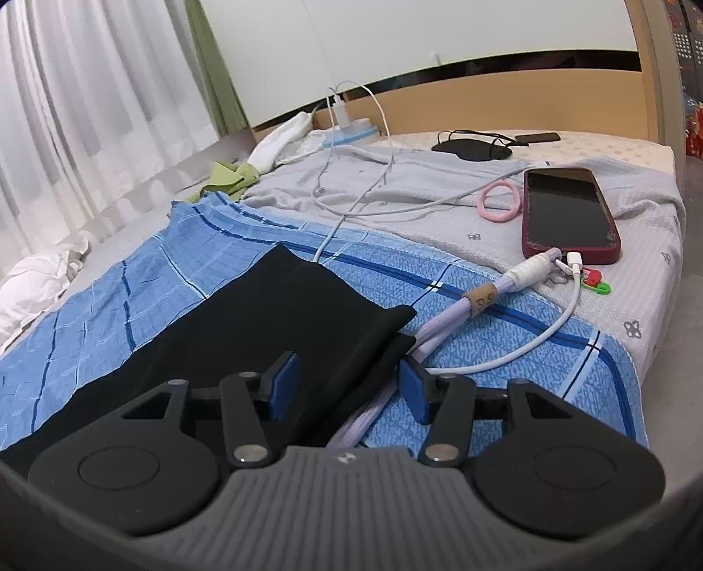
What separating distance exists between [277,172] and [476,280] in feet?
2.232

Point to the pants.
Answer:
[282,317]

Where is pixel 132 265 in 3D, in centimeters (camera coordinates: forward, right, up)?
(54.9, -43.1, 3.6)

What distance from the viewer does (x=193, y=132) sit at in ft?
4.614

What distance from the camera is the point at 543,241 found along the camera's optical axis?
7.79 inches

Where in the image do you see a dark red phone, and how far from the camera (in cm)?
[567, 215], 21.1 cm

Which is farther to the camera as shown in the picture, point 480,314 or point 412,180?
point 412,180

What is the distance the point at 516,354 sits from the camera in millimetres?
141

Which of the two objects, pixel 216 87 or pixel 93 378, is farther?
pixel 216 87

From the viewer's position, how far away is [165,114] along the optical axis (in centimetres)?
128.5

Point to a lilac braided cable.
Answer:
[438,324]

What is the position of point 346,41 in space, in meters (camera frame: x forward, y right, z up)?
(0.656, -0.008, 0.599)

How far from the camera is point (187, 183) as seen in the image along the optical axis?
1.526m

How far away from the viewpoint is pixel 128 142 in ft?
4.017

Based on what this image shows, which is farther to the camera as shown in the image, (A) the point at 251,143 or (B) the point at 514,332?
(A) the point at 251,143

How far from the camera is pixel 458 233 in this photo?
0.262 metres

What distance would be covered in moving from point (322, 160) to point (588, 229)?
1.849 ft

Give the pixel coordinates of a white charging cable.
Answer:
(520, 351)

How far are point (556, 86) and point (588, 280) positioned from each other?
1.370ft

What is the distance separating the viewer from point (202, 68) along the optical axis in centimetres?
128.4

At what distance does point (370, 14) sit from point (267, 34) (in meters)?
0.519
